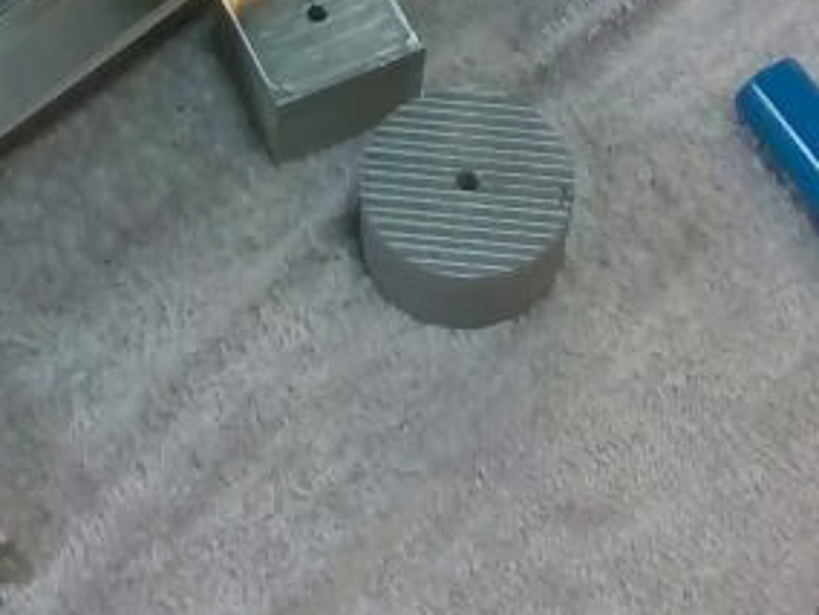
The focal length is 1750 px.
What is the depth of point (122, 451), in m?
0.40
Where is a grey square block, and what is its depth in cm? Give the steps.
Location: (330, 56)
Edges: (241, 75), (402, 13)
Size in the image = √((402 - 241)² + (75 - 13)²) = 173 px
True size ≈ 4.1 cm
Depth = focal length · true size / size in the image = 1750 · 4.1 / 173 = 41.5 cm
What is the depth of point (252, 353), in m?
0.41
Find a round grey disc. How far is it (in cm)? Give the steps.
Location: (468, 174)
Edges: (468, 96), (468, 327)
Size in the image = 327 - 96 = 231 px
True size ≈ 5.4 cm
Depth = focal length · true size / size in the image = 1750 · 5.4 / 231 = 40.9 cm
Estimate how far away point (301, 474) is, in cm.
39.7
